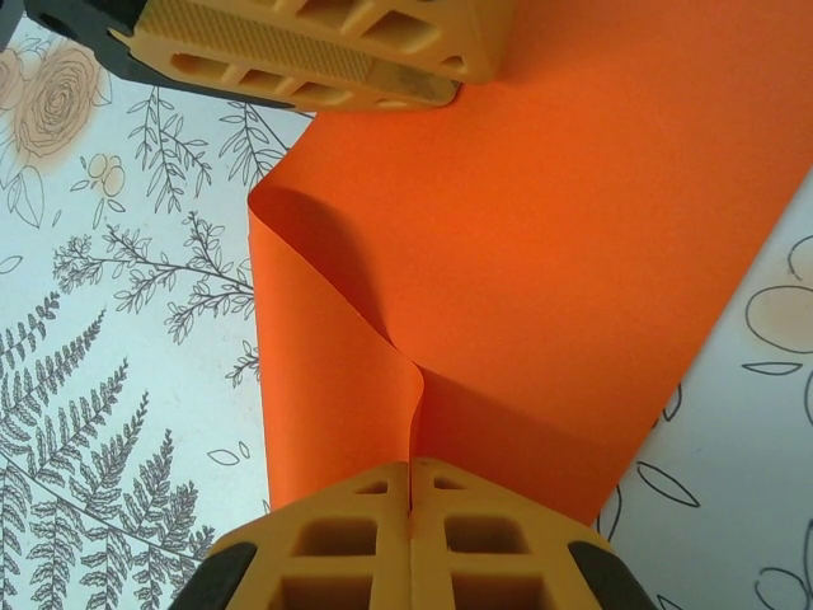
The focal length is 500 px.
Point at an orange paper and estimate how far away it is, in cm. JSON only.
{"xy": [543, 240], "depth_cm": 9.5}
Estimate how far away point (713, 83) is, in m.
0.088
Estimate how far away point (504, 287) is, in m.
0.097
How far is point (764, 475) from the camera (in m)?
0.078
